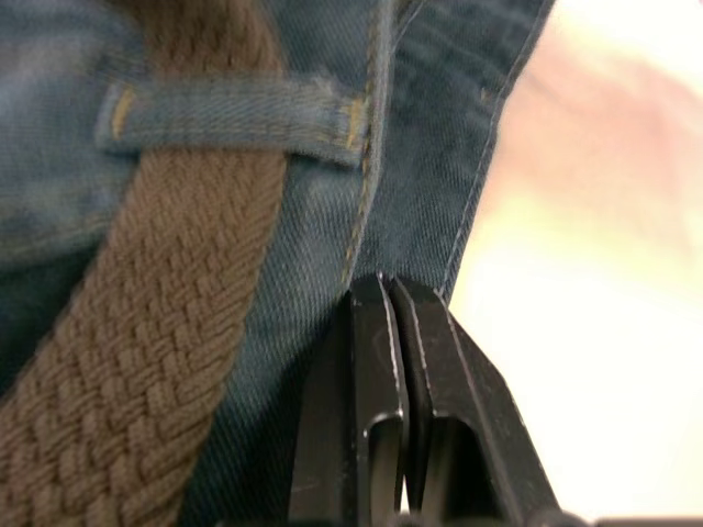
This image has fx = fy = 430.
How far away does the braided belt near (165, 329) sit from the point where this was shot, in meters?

0.070

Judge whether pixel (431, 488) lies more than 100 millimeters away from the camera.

no

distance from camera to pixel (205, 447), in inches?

2.7

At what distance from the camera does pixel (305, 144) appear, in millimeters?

89

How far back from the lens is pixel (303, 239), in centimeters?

8.6

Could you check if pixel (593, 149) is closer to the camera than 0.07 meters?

no

